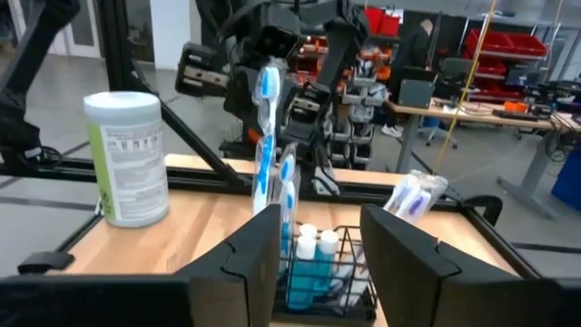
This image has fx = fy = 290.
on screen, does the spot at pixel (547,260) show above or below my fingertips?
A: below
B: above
A
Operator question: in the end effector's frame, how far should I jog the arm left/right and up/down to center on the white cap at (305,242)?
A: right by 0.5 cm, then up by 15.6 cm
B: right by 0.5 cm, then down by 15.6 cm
B
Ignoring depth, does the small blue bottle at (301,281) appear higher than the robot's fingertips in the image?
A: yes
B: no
B
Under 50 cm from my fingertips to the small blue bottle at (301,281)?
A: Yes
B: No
A
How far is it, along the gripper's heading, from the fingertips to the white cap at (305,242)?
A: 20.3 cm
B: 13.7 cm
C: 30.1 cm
A
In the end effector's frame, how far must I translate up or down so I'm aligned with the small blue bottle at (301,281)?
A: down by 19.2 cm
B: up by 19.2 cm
A
